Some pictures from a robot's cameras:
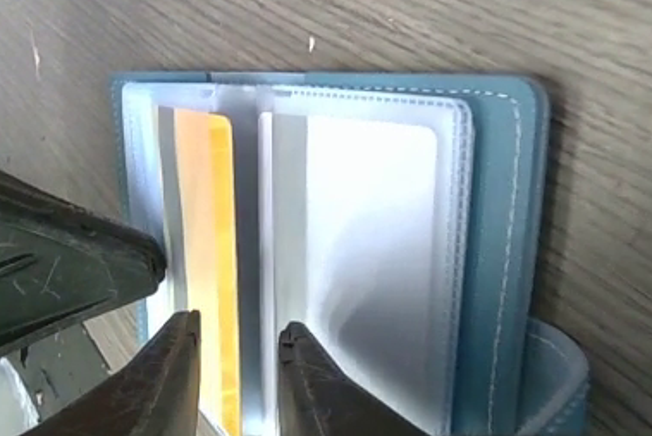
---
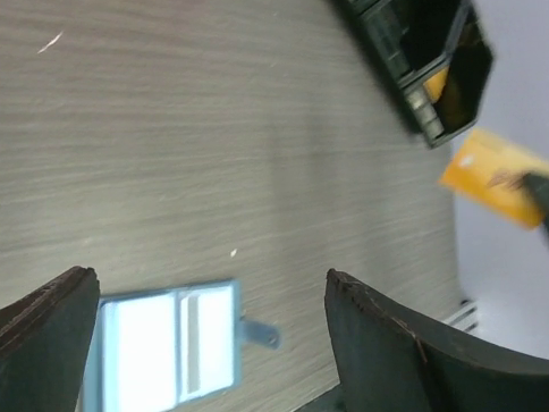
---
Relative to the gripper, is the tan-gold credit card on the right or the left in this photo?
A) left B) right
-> B) right
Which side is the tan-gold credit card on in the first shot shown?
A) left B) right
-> A) left
